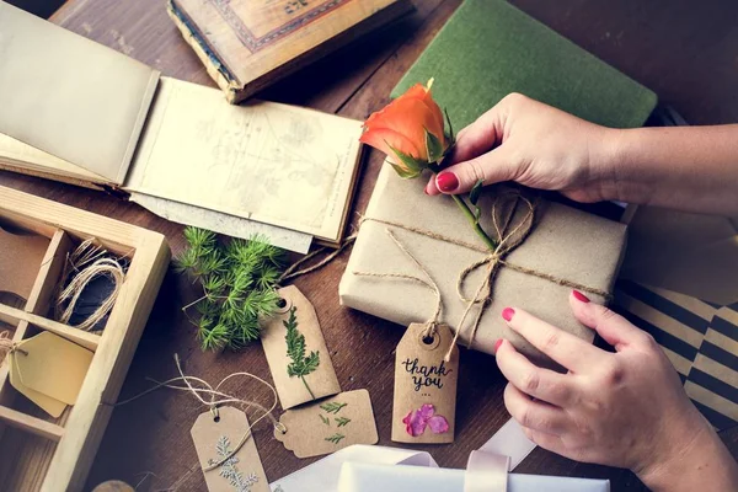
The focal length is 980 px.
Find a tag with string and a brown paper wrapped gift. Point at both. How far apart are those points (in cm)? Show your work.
Tag with string: at (422, 372), depth ≈ 76.8 cm
Brown paper wrapped gift: at (463, 249), depth ≈ 74.2 cm
Offset across the image ≈ 10.0 cm
Depth offset = 76.8 - 74.2 = 2.6 cm
Distance = sqrt(offset across the image^2 + depth offset^2) = sqrt(10.0^2 + 2.6^2) = 10.3 cm
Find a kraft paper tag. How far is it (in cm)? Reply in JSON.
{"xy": [298, 352], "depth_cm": 78.5}
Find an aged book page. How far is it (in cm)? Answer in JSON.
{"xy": [247, 159], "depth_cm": 81.6}
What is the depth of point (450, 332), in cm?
74.6
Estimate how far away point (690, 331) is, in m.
0.813
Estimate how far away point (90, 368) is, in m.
0.734
